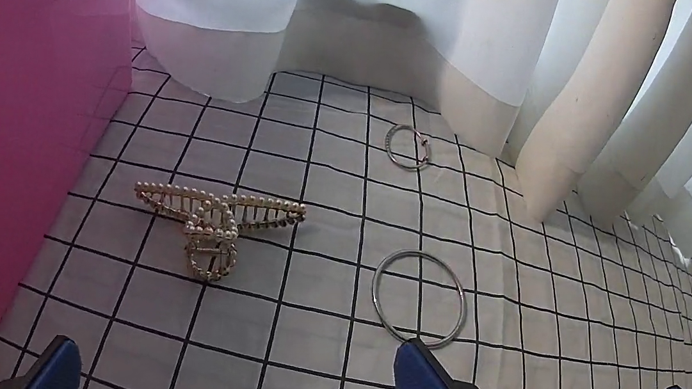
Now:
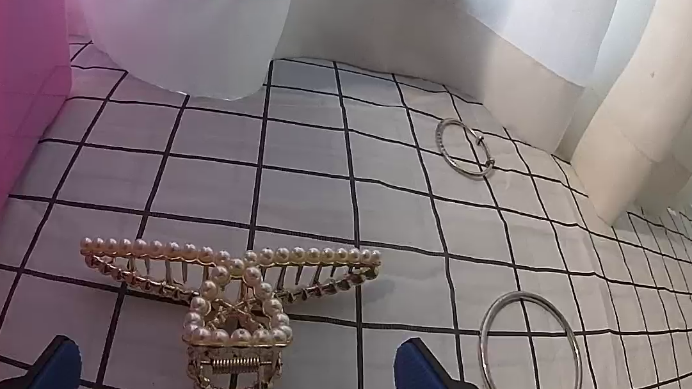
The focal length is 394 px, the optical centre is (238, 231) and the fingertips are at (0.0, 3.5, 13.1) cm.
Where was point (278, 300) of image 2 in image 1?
[237, 223]
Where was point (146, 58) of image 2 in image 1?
[183, 69]
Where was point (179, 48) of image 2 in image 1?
[205, 66]
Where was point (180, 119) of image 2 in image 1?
[203, 114]
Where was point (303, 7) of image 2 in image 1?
[299, 35]
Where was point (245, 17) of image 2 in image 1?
[251, 49]
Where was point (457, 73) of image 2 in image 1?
[421, 89]
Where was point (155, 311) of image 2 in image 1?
[172, 227]
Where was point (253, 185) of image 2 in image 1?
[242, 160]
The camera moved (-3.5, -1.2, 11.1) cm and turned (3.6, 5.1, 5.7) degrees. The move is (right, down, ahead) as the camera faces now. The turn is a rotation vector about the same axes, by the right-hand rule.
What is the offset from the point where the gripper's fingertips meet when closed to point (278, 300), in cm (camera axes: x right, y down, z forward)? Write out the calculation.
Same point in image 1: (237, 223)
Lens distortion: small
Without the rotation = (237, 223) rotated by (-3.6, -5.1, -5.7) degrees = (202, 250)
Parallax in x = 202 - 278 = -76 px
Pixels from centre = 202 - 238 = -36 px
Depth = (focal length * move right - pixels from centre * move ahead) / parallax = (394 * (-3.5) - (-36) * 11.1) / (-76) = (-1379 - (-399.6)) / (-76) = -979.4 / (-76) = 12.9 cm
Right of the camera = (x - centre x) * depth / focal length = (278 - 238) * 12.9 / 394 = 1.3 cm
Down from the camera = (y - centre y) * depth / focal length = (300 - 231) * 12.9 / 394 = 2.3 cm
Offset = (right, down, depth) - fingertips = (1.3, 2.3, 12.9) - (0.0, 3.5, 13.1) = (1.3, -1.2, -0.2) cm
If I closed now, would that point be between the fingertips? maybe
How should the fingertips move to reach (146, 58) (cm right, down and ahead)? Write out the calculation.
Same point in image 1: (183, 69)
Lens distortion: noticeable, but triangulation still works here
Without the rotation = (183, 69) rotated by (-3.6, -5.1, -5.7) degrees = (134, 102)
Parallax in y = 102 - 58 = 44 px
Pixels from centre = 102 - 231 = -129 px
Depth = (focal length * move down - pixels from centre * move ahead) / parallax = (394 * (-1.2) - (-129) * 11.1) / 44 = (-472.8 - (-1431.9)) / 44 = 959.1 / 44 = 21.8 cm
Right of the camera ≈ -5.6 cm
Down from the camera ≈ -10.5 cm
Offset = (right, down, depth) - fingertips = (-5.6, -10.5, 21.8) - (0.0, 3.5, 13.1) = (-5.6, -14.0, 8.7) cm
If I closed now, would that point be between the fingertips? no
